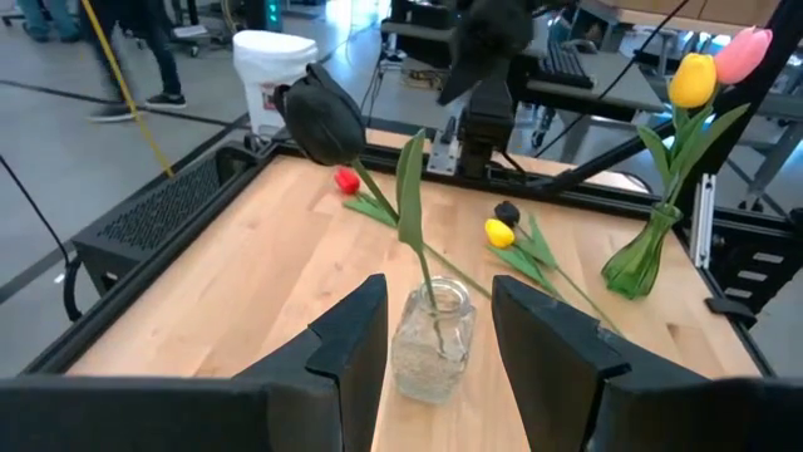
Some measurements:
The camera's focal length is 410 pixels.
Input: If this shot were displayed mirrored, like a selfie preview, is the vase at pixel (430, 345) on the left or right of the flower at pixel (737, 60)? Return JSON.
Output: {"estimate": "right"}
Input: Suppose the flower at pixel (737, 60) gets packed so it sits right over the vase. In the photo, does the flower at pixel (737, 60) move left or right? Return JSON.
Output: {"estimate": "left"}
